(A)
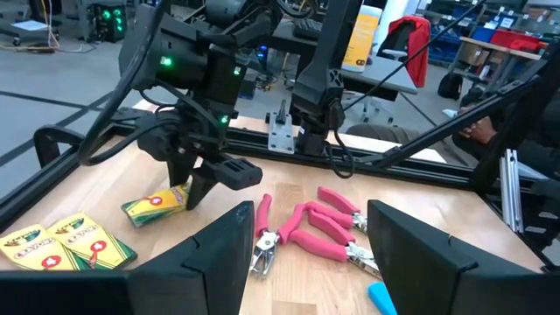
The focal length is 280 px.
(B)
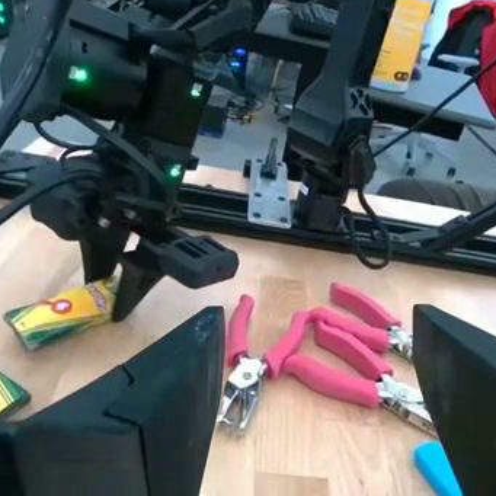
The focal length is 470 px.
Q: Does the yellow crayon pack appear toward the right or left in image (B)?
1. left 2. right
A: 1.
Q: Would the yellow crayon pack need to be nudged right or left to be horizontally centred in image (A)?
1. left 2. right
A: 2.
